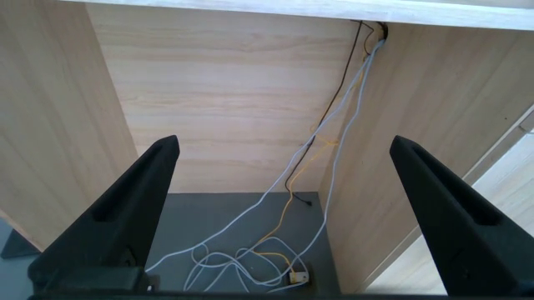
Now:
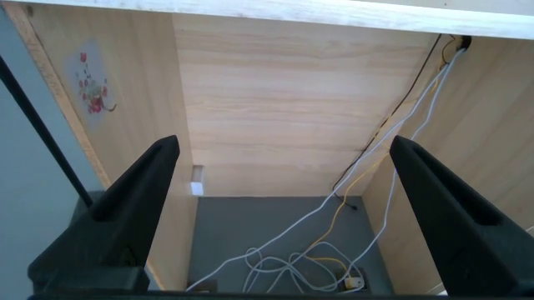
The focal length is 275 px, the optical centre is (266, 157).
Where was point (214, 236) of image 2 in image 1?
[163, 230]
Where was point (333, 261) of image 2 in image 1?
[279, 255]
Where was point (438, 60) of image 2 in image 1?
[361, 52]
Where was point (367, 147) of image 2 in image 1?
[312, 141]
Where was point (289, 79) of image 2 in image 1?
[216, 73]
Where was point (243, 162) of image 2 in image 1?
[189, 157]
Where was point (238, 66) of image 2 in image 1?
[162, 61]
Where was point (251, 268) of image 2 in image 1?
[196, 263]
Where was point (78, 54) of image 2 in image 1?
out of view
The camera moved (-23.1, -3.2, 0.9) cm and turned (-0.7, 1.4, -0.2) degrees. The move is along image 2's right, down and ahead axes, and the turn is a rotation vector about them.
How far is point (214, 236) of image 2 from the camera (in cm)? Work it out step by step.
Same point in image 1: (163, 230)
Lens distortion: small
Corrected for the turn = (163, 230) rotated by (0.7, -1.4, 0.2) degrees = (155, 227)
Shift in x = 155 - 214 = -59 px
Pixels from centre = 155 - 266 = -111 px
Depth = (focal length · move right - pixels from centre · move ahead) / shift = (275 · (-23.1) - (-111) · 0.9) / (-59) = (-6352.5 - (-99.9)) / (-59) = -6252.6 / (-59) = 106.0 cm
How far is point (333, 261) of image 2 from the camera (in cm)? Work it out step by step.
Same point in image 1: (279, 255)
Lens distortion: small
Corrected for the turn = (279, 255) rotated by (0.7, -1.4, 0.2) degrees = (272, 251)
Shift in x = 272 - 333 = -61 px
Pixels from centre = 272 - 266 = 6 px
Depth = (focal length · move right - pixels from centre · move ahead) / shift = (275 · (-23.1) - 6 · 0.9) / (-61) = (-6352.5 - 5.4) / (-61) = -6357.9 / (-61) = 104.2 cm
